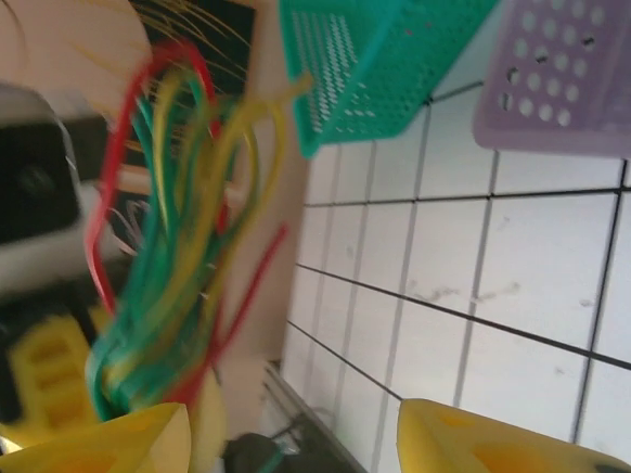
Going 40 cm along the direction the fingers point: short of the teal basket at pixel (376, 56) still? No
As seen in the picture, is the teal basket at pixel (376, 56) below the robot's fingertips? No
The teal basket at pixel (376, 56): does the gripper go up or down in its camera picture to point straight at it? Up
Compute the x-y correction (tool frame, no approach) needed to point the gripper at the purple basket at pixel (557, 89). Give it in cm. Right by 16 cm, up by 5 cm
